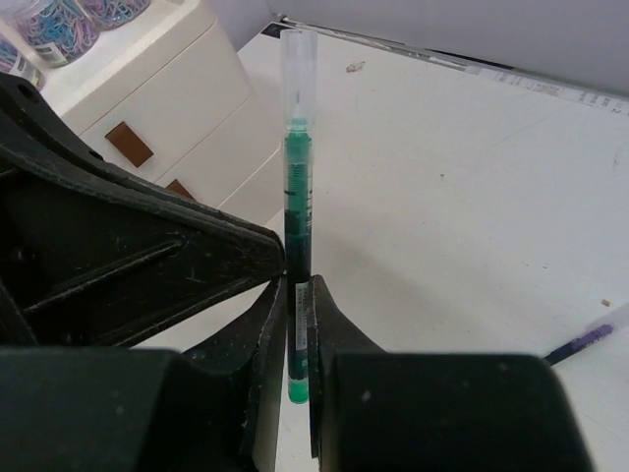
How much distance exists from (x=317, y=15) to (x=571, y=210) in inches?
23.00

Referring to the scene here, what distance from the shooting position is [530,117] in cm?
46.0

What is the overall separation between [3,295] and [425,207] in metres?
0.400

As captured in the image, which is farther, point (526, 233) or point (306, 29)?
point (306, 29)

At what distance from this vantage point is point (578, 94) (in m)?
0.468

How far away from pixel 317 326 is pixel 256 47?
75.8 cm

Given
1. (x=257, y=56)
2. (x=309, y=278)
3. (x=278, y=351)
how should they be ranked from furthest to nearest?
(x=257, y=56), (x=309, y=278), (x=278, y=351)

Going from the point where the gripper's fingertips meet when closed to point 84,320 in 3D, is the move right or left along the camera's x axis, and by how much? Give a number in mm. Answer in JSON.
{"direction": "left", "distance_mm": 68}

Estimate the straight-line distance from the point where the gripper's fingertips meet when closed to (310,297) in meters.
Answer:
0.013

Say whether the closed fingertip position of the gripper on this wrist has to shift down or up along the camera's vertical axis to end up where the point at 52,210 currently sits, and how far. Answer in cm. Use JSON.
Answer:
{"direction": "up", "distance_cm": 2.6}

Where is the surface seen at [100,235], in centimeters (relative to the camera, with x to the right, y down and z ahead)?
(-6.9, -0.2, 12.3)

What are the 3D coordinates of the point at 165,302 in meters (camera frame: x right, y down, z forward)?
(-0.050, 0.020, 0.128)

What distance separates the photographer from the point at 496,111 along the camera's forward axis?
18.91 inches

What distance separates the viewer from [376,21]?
25.17 inches

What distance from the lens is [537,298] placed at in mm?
355

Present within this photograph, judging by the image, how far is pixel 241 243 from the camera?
0.430ft

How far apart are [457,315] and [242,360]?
33.9cm

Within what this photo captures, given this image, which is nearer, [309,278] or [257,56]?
[309,278]

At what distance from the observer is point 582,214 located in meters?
0.381

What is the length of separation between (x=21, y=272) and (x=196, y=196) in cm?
29.9

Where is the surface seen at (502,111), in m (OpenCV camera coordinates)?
(0.235, -0.162, 0.477)

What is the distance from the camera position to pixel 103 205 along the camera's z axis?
122 millimetres

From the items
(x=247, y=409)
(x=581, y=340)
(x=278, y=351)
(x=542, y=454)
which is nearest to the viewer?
(x=542, y=454)

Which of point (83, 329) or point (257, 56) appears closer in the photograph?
point (83, 329)

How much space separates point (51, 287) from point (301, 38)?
108 mm

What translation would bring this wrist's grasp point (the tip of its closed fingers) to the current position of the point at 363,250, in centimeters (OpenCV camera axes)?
(6.1, -0.7, 28.8)

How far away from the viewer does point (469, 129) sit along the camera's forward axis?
0.480 m
